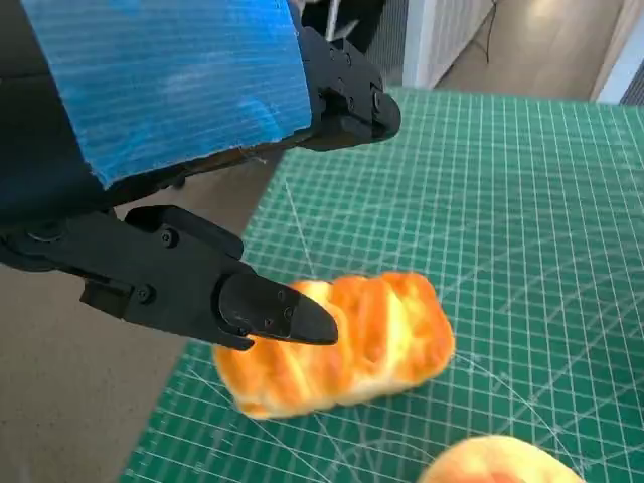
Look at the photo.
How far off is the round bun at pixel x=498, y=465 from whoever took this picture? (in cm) 14.8 centimetres
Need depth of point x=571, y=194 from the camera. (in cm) 28.7 centimetres
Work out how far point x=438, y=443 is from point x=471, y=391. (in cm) 3.2 centimetres
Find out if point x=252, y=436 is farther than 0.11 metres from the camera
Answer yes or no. Yes
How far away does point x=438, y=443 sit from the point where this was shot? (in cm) 18.8 centimetres
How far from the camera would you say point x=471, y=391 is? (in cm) 20.2 centimetres
